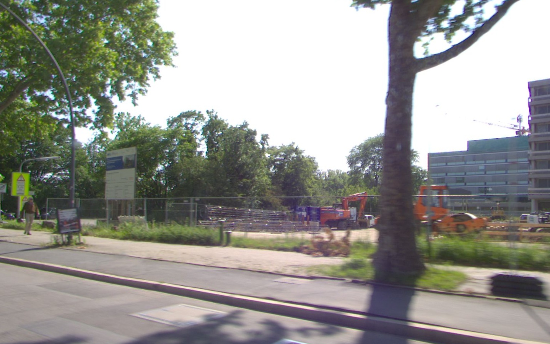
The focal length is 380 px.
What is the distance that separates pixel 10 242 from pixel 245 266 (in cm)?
1229

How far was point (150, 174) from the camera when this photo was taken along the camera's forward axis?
3656 cm

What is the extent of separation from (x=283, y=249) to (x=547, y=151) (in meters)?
79.6

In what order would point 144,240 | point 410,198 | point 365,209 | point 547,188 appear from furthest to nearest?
point 547,188, point 365,209, point 144,240, point 410,198

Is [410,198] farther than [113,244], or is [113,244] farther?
[113,244]

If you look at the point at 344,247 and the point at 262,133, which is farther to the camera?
the point at 262,133

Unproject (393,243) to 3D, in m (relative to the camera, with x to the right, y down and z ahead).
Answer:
(2.47, 1.43, 7.57)

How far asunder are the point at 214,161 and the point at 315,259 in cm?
3109

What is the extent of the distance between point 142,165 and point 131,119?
39823mm

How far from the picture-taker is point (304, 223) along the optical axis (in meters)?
41.7

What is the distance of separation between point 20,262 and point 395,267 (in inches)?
414

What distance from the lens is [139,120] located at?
71.4 meters

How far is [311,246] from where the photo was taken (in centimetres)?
1231

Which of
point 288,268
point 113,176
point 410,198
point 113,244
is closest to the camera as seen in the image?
point 410,198

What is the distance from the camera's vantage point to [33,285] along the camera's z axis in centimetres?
839

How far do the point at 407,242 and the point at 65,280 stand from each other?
25.7 ft

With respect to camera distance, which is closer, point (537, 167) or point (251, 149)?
point (251, 149)

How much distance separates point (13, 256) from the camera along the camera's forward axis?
1254 centimetres

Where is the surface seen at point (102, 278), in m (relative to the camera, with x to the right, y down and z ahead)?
(-3.95, 2.38, 8.91)

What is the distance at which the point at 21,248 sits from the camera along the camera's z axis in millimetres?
14520

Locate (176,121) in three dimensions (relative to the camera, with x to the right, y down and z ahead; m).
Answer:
(-9.98, -4.95, 40.18)

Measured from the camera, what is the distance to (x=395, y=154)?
7.72m

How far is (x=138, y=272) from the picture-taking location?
936cm
